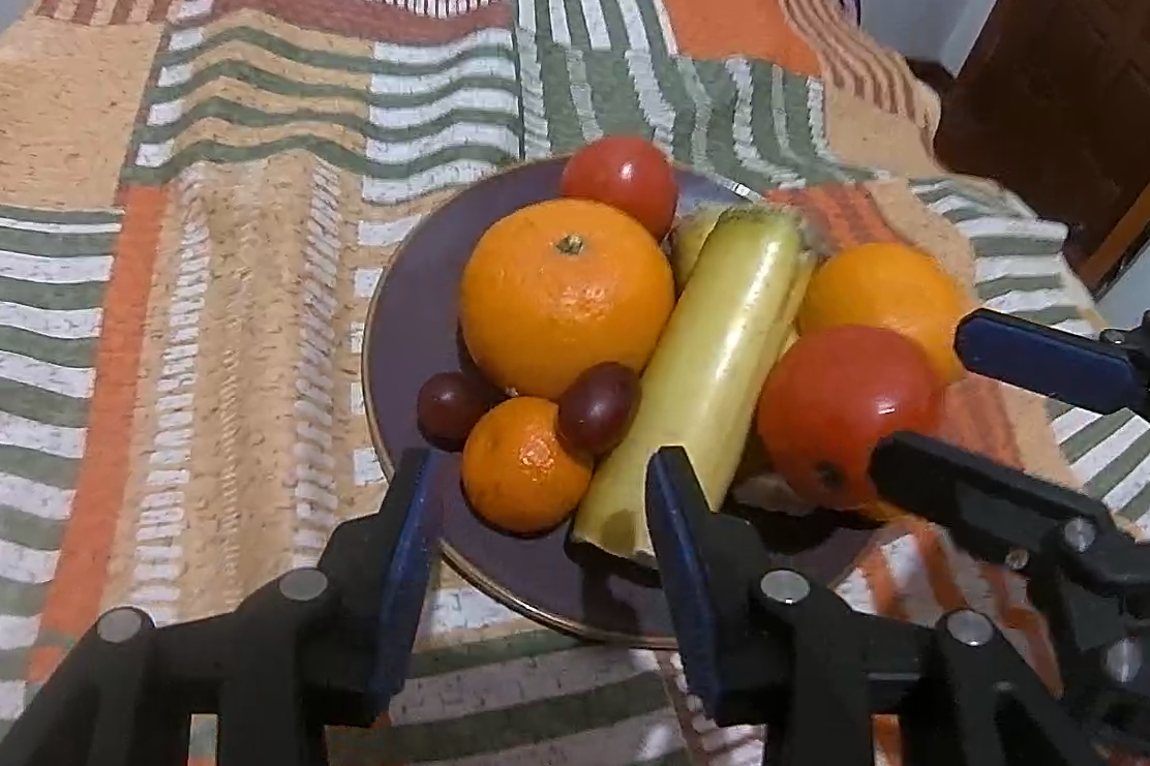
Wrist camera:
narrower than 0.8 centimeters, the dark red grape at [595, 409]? no
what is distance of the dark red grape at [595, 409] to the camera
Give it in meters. It's roughly 0.158 meters from the lens.
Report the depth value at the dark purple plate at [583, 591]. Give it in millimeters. Roughly 164 millimeters.
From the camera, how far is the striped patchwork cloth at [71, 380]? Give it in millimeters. It's about 184 millimeters away.
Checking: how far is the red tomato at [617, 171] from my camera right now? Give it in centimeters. 21.9 centimeters, roughly.
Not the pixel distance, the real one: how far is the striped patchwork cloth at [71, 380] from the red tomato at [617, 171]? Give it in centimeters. About 21.6 centimeters apart.
